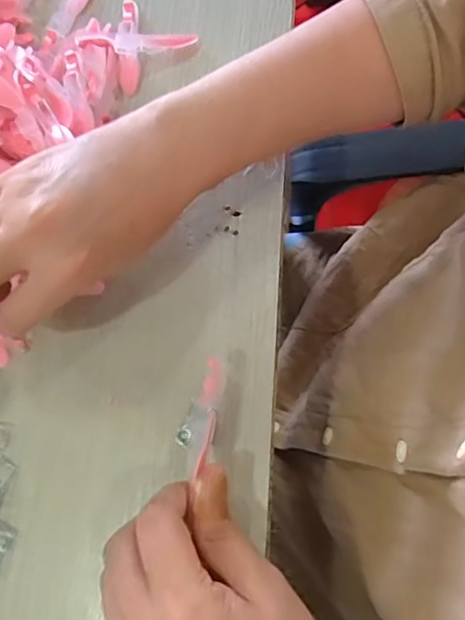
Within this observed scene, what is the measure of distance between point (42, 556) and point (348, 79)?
0.953 ft

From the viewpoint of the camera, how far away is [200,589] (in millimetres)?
239

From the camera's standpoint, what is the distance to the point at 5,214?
26.4cm

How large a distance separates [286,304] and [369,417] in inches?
6.58

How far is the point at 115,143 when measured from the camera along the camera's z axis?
26.9 cm

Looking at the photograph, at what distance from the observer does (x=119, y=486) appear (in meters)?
0.316

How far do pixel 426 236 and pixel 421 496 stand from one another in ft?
0.728

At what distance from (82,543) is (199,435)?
8.4 cm

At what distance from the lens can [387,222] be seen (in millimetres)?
438

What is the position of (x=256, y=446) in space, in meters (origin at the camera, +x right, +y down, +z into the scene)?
(0.015, 0.068, 0.303)

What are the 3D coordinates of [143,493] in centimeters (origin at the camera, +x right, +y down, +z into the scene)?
(-4.3, 9.1, 30.9)

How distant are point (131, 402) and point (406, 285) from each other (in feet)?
0.659

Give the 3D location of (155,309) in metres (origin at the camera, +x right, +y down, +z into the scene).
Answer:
(-0.042, -0.003, 0.331)

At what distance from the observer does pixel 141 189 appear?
269 mm

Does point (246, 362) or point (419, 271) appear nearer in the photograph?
point (246, 362)

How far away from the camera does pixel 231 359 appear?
1.032 ft

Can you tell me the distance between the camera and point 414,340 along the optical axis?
33.6 cm

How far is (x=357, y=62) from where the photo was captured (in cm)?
27.0

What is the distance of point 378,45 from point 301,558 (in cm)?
32.0
